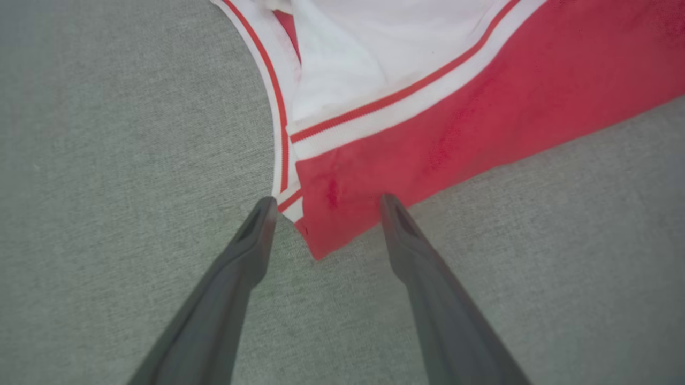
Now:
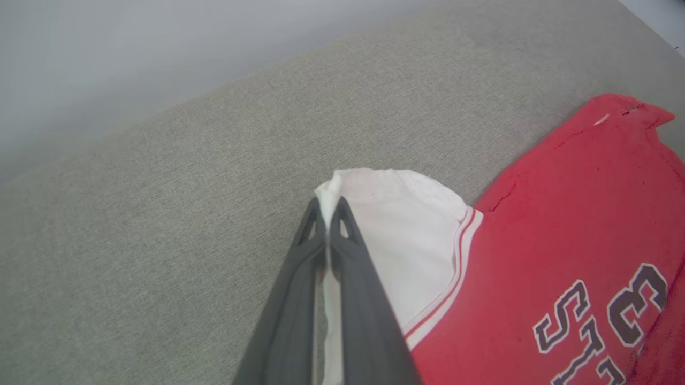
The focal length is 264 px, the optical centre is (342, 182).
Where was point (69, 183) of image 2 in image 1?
out of view
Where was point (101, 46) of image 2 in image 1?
out of view
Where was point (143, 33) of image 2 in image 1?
out of view
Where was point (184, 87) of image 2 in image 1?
out of view
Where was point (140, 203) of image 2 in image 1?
out of view
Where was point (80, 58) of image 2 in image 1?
out of view
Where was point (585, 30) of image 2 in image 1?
out of view
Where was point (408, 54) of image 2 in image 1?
out of view
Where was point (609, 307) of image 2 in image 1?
out of view
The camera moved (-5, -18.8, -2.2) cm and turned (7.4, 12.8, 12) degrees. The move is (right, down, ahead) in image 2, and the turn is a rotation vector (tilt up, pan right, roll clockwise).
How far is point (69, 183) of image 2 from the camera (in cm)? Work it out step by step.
Match in image 1: out of view, so can't triangulate
Depth ≈ 22.0 cm
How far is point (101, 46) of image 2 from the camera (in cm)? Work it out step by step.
Match in image 1: out of view, so can't triangulate
Depth ≈ 29.0 cm
